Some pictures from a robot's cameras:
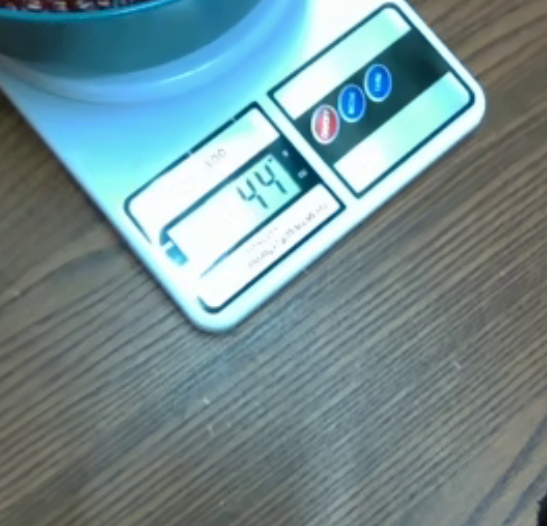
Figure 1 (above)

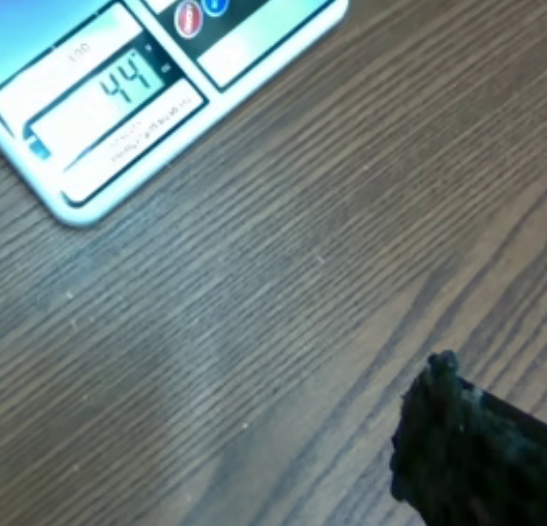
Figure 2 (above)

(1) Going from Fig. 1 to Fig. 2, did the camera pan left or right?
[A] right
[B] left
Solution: [A] right
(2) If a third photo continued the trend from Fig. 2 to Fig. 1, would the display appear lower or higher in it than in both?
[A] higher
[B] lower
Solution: [B] lower
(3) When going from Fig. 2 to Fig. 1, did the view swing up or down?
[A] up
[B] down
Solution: [A] up
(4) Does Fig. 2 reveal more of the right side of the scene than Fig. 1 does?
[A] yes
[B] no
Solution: [A] yes
